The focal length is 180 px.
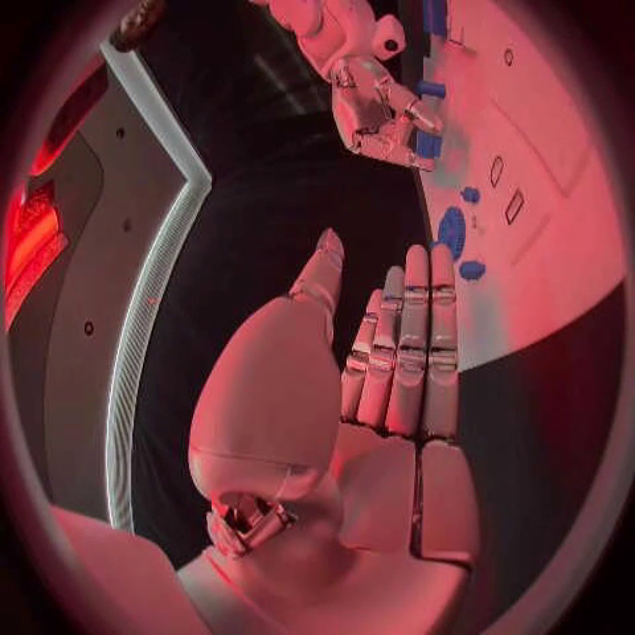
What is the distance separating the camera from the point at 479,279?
0.560ft

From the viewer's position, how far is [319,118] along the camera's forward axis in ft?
3.04

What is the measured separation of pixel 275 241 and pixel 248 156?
0.87 m

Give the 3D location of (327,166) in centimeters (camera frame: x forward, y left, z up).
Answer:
(105.0, -3.0, 81.6)

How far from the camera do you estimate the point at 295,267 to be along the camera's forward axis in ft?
2.92

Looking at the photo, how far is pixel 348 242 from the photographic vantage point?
85.0 centimetres

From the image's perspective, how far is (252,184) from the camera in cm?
120.1

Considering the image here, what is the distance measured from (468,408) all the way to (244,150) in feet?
5.93

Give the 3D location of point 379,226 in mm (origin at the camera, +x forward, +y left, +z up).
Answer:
(836, -278, 367)

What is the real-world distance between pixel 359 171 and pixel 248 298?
0.89 m

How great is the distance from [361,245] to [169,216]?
159.4 cm

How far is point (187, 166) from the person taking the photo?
1236mm

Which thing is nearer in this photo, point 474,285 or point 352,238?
point 474,285

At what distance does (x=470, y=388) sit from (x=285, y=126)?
4.985 feet

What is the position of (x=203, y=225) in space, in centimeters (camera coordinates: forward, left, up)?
(123.1, 98.4, 61.8)

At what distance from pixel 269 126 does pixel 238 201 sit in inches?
20.52

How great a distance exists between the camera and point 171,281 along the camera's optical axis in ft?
3.79

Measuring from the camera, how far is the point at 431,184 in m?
0.29

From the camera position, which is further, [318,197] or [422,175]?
[318,197]

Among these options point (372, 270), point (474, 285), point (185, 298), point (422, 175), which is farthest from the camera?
point (185, 298)

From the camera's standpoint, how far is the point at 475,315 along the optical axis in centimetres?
18.5

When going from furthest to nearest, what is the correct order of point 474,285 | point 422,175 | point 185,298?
1. point 185,298
2. point 422,175
3. point 474,285
